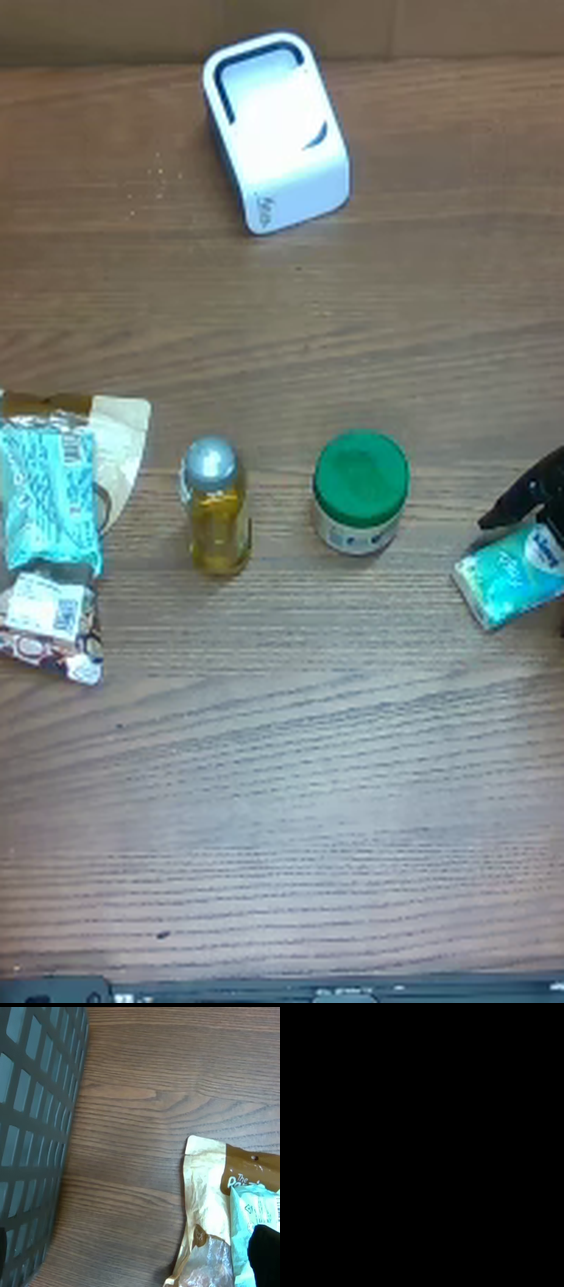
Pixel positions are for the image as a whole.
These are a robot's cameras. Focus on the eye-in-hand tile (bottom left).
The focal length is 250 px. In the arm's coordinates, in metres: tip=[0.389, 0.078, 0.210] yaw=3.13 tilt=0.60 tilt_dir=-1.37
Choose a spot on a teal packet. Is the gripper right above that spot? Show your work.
Teal packet: pixel (269, 1212)
Where the gripper would land: (146, 1197)
Offset right in the picture ≈ 0.122 m
Offset up in the picture ≈ -0.010 m
Picture right, in the arm's axes = (cos(yaw), sin(yaw)) = (cos(3.13), sin(3.13)) = (-1.000, 0.012)
Picture up, in the arm's axes = (-sin(yaw), cos(yaw)) = (-0.012, -1.000)
Move = offset right × picture right + offset up × picture up = 0.122 × (-1.000, 0.012) + (-0.010) × (-0.012, -1.000) = (-0.122, 0.011) m
New position = tip + move = (0.389, 0.078) + (-0.122, 0.011) = (0.267, 0.089) m
Distance to move = √((-0.122)² + 0.011²) = 0.122 m
Lined up (within 0.02 m)? 0.122 ≥ 0.02, so no
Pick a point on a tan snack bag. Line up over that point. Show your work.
Tan snack bag: pixel (215, 1202)
Where the gripper would land: (146, 1197)
Offset right in the picture ≈ 0.072 m
Offset up in the picture ≈ -0.001 m
Picture right, in the arm's axes = (cos(yaw), sin(yaw)) = (cos(3.13), sin(3.13)) = (-1.000, 0.012)
Picture up, in the arm's axes = (-sin(yaw), cos(yaw)) = (-0.012, -1.000)
Move = offset right × picture right + offset up × picture up = 0.072 × (-1.000, 0.012) + (-0.001) × (-0.012, -1.000) = (-0.072, 0.002) m
New position = tip + move = (0.389, 0.078) + (-0.072, 0.002) = (0.317, 0.080) m
Distance to move = √((-0.072)² + 0.002²) = 0.072 m
Already lined up (within 0.02 m)? 0.072 ≥ 0.02, so no
